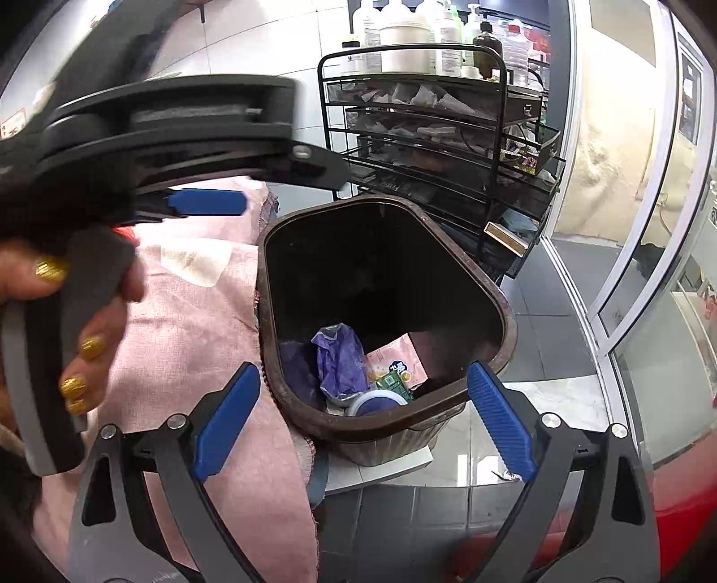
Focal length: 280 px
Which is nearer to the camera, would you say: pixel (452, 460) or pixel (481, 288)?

Pretty sure it's pixel (481, 288).

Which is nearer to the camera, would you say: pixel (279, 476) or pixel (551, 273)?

Pretty sure it's pixel (279, 476).

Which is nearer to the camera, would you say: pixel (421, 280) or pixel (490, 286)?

Pretty sure it's pixel (490, 286).

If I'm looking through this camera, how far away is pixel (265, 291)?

Roughly 251 millimetres from the viewpoint.

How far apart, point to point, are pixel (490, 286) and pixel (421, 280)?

Looks like 138 millimetres.

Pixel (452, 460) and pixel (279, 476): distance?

~706 millimetres

